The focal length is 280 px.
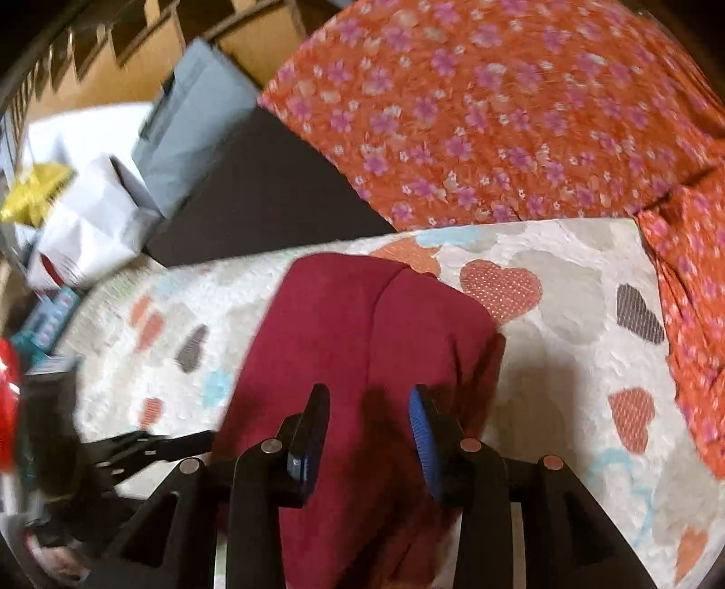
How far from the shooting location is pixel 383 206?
380 mm

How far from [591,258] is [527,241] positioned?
8.8cm

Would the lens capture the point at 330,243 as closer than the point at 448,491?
No

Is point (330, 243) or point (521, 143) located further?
point (330, 243)

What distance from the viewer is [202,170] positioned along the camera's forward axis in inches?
16.18

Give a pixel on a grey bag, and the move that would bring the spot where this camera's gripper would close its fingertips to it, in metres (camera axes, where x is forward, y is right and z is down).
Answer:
(195, 118), offset (0.210, -0.313, -0.409)

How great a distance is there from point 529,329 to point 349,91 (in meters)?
0.335

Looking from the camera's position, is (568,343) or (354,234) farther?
(354,234)

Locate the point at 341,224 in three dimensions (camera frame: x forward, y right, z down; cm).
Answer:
(41.3, -3.5, -14.8)

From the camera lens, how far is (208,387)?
0.286 m

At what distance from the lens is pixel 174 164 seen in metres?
0.400

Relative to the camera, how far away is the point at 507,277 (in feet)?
0.869

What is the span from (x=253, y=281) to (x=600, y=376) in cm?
44.2

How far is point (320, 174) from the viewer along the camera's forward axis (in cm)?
35.5

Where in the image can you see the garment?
[372,345]

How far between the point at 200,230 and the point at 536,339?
0.594 metres

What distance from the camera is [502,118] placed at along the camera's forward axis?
0.772 feet

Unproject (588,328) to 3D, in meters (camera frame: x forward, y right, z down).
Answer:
(0.200, 0.211, 0.007)

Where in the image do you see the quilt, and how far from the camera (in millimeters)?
[567,363], 190 millimeters

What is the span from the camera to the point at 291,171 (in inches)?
14.09
